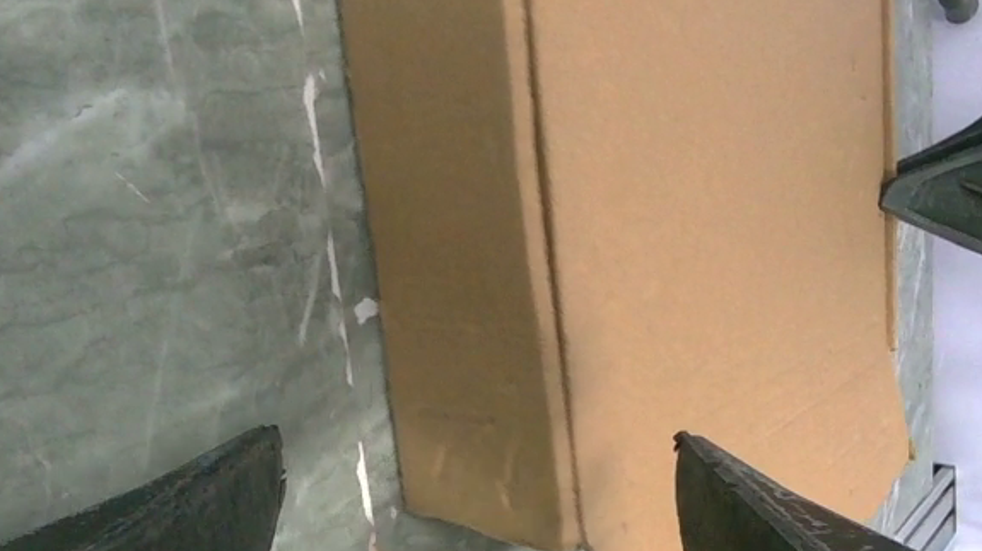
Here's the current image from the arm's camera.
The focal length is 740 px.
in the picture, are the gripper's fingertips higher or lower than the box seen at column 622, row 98 Lower.
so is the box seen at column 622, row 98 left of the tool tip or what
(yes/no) No.
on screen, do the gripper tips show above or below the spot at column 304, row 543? Above.
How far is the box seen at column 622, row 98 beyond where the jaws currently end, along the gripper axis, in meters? 0.087 meters.
